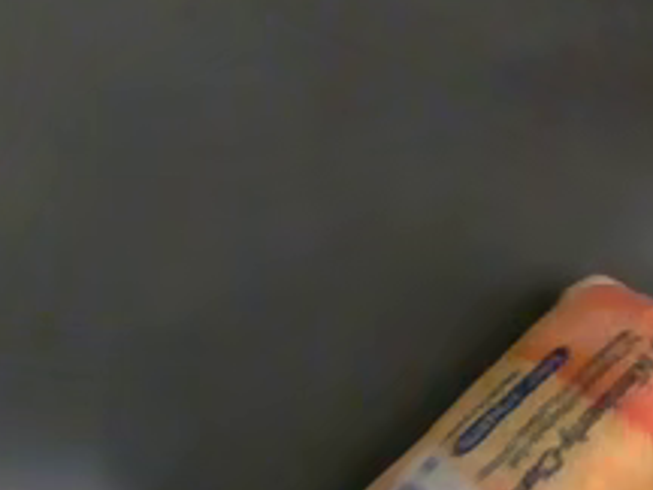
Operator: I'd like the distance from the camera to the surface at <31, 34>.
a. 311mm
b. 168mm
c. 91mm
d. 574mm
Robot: c.
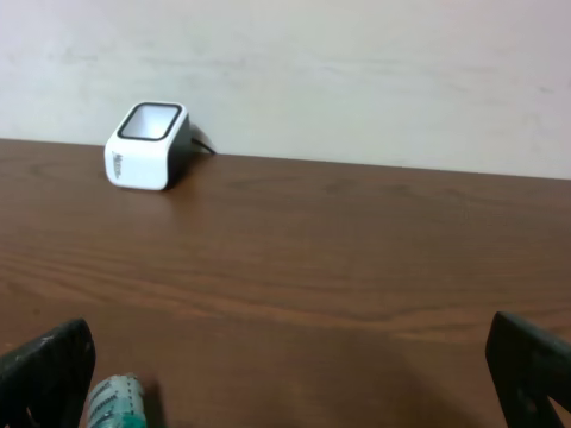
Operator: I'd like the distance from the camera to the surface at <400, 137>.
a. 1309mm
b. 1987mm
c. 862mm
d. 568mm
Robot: d.
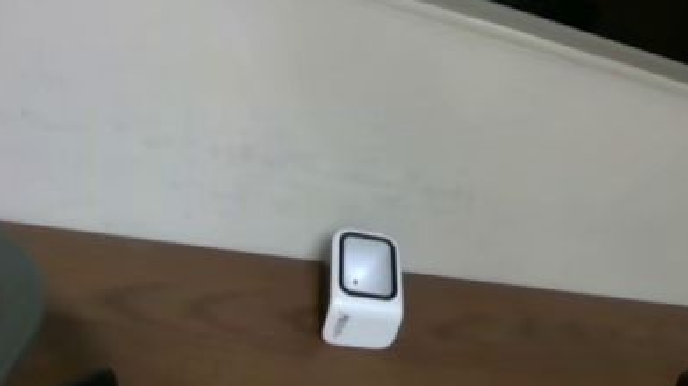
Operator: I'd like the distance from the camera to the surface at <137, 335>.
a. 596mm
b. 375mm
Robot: a.
